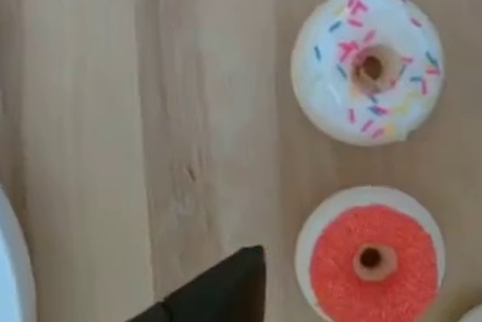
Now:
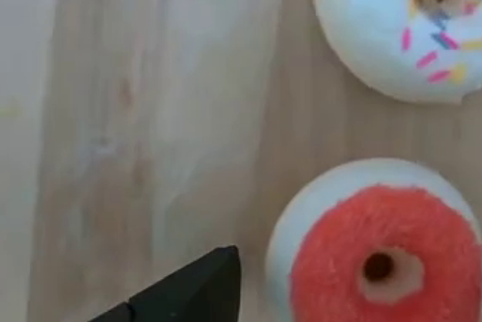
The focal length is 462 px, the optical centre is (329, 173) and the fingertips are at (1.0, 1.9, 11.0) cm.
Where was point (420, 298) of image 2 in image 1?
[396, 274]
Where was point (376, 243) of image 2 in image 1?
[358, 244]
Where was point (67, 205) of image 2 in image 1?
[169, 252]
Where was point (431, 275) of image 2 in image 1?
[401, 259]
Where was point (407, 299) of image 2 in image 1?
[389, 276]
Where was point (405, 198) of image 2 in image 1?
[371, 213]
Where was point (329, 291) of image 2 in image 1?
[334, 278]
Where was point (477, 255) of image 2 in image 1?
[428, 242]
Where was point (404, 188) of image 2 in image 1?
[369, 207]
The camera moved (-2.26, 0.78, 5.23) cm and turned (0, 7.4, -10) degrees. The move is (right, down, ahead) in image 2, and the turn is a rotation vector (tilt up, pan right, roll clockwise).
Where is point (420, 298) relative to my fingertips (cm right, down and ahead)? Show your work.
Match in image 1: (396, 274)
Lens distortion: small
Without the rotation = (396, 274) rotated by (0, -7.4, 10) degrees = (318, 278)
Disparity in x = 318 − 420 = -102 px
Pixels from centre = 318 − 329 = -11 px
Depth = (focal length × move right − pixels from centre × move ahead) ÷ disparity = (462 × (-2.26) − (-11) × 5.23) ÷ (-102) = (-1044.12 − (-57.53)) ÷ (-102) = -986.59 ÷ (-102) = 9.7 cm
Right of the camera = (x − centre x) × depth ÷ focal length = (420 − 329) × 9.7 ÷ 462 = 1.9 cm
Down from the camera = (y − centre y) × depth ÷ focal length = (298 − 173) × 9.7 ÷ 462 = 2.6 cm
From the fingertips = (right, down, depth) − fingertips = (1.9, 2.6, 9.7) − (1.0, 1.9, 11.0) = (0.9, 0.7, -1.3) cm
Is that point where the fingertips would close? yes
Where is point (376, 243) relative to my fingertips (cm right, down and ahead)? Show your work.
Match in image 1: (358, 244)
Lens distortion: small
Without the rotation = (358, 244) rotated by (0, -7.4, 10) degrees = (286, 243)
Disparity in x = 286 − 376 = -90 px
Pixels from centre = 286 − 329 = -43 px
Depth = (focal length × move right − pixels from centre × move ahead) ÷ disparity = (462 × (-2.26) − (-43) × 5.23) ÷ (-90) = (-1044.12 − (-224.89)) ÷ (-90) = -819.23 ÷ (-90) = 9.1 cm
Right of the camera = (x − centre x) × depth ÷ focal length = (376 − 329) × 9.1 ÷ 462 = 0.9 cm
Down from the camera = (y − centre y) × depth ÷ focal length = (243 − 173) × 9.1 ÷ 462 = 1.4 cm
From the fingertips = (right, down, depth) − fingertips = (0.9, 1.4, 9.1) − (1.0, 1.9, 11.0) = (-0.1, -0.5, -1.9) cm
Is that point where the fingertips would close? maybe
